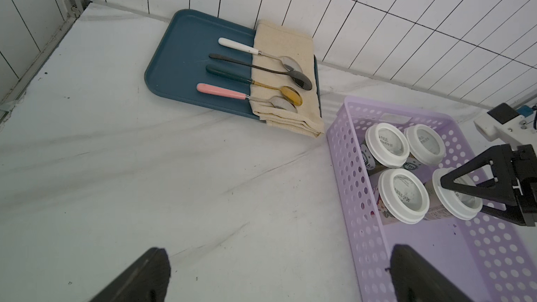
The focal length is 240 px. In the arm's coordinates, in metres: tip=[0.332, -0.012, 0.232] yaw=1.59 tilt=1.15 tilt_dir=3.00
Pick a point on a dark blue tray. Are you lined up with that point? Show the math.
Dark blue tray: pixel (180, 55)
Where the gripper would land, going straight down: (204, 292)
Error right in the picture ≈ -0.101 m
Error up in the picture ≈ 0.333 m
Picture right, in the arm's axes = (cos(yaw), sin(yaw)) = (cos(1.59), sin(1.59)) = (-0.019, 1.000)
Picture up, in the arm's axes = (-sin(yaw), cos(yaw)) = (-1.000, -0.019)
Move = error right × picture right + error up × picture up = -0.101 × (-0.019, 1.000) + 0.333 × (-1.000, -0.019) = (-0.331, -0.107) m
Goal = tip + move = (0.332, -0.012) + (-0.331, -0.107) = (0.001, -0.119) m
Length of the move = √((-0.331)² + (-0.107)²) = 0.348 m
Lined up (within 0.02 m)? 0.348 ≥ 0.02, so no
